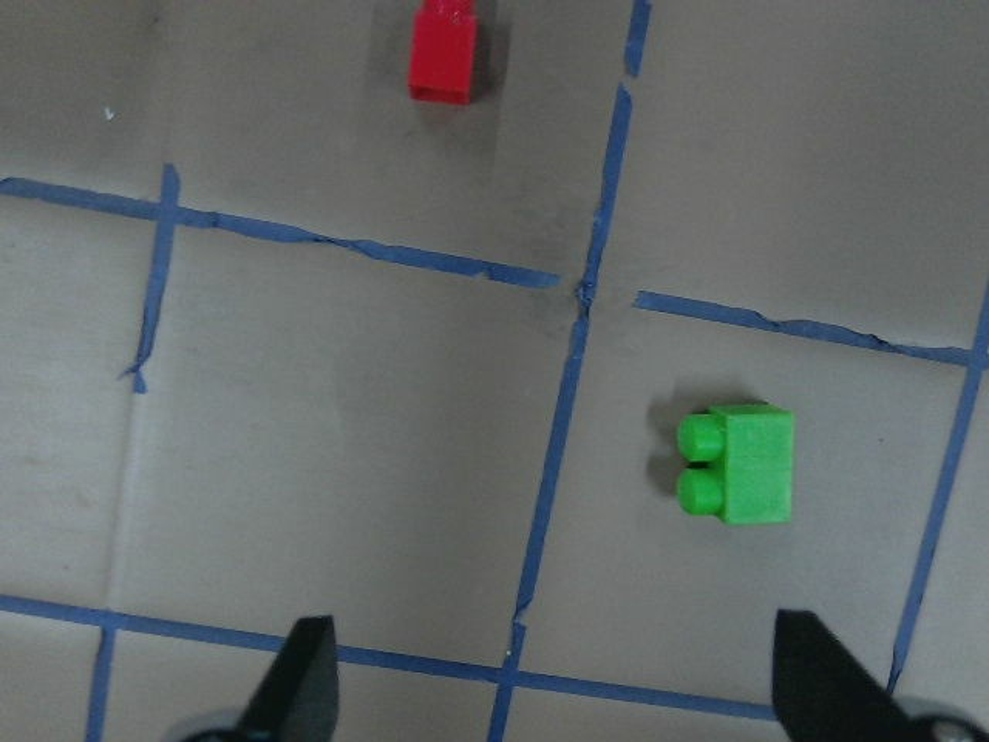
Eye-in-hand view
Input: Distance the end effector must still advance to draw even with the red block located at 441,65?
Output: 22.3 cm
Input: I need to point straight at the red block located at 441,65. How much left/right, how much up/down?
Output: 4.1 cm to the left, 18.8 cm up
